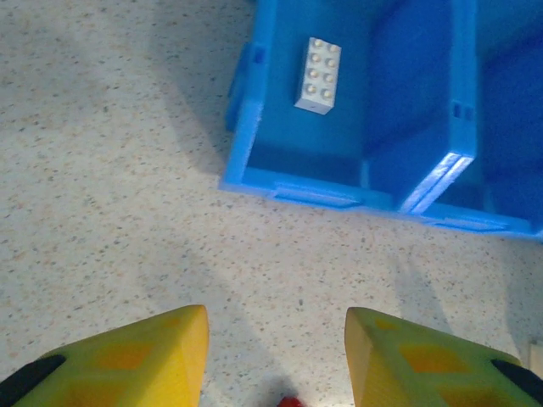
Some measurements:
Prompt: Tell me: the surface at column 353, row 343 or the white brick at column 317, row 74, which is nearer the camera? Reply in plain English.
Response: It looks like the surface at column 353, row 343 is nearer.

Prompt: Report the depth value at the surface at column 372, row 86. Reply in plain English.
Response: 33.9 cm from the camera.

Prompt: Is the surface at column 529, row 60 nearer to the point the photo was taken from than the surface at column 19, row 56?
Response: No.

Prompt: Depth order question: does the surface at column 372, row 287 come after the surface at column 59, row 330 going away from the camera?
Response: Yes.

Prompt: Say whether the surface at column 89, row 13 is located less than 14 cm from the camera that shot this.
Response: No.

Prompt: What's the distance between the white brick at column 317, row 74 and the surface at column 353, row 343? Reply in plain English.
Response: Around 26.7 cm.

